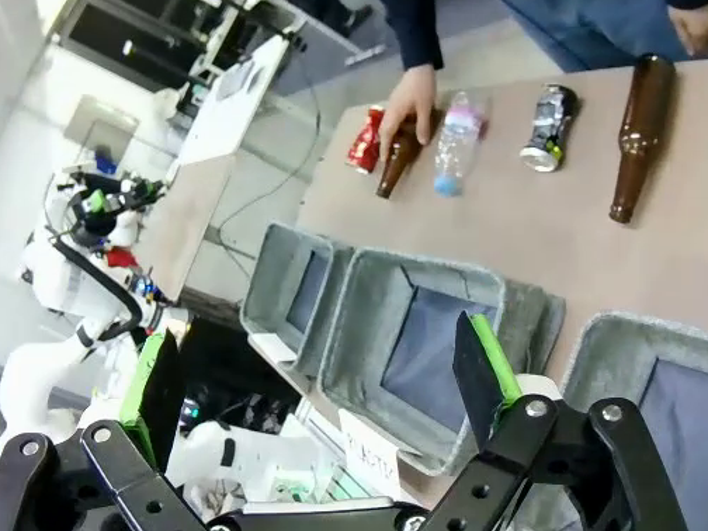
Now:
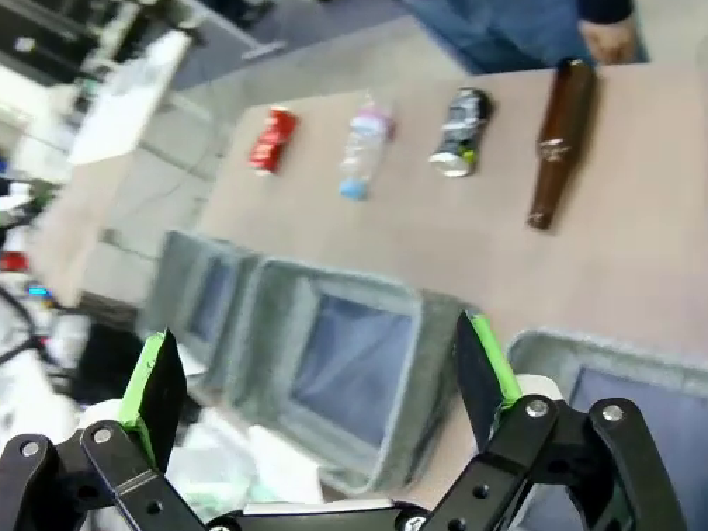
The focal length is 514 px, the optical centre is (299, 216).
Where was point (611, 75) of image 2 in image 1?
[690, 71]
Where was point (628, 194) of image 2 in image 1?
[706, 188]
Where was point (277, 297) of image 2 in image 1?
[371, 287]
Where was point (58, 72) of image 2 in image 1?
[163, 77]
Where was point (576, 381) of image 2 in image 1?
[651, 372]
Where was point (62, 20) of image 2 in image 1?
[164, 25]
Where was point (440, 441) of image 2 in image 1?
hidden
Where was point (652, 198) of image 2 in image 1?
out of view
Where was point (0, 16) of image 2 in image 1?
[100, 19]
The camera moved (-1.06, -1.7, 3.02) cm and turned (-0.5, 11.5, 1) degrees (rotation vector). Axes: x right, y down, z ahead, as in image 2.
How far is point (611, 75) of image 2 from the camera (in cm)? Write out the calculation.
Same point in image 1: (690, 71)
Lens distortion: too large to triangulate
Depth by eye ≈ 49.9 cm
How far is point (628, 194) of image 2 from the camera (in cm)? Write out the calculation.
Same point in image 1: (706, 188)
Lens distortion: too large to triangulate
Depth by eye ≈ 44.5 cm
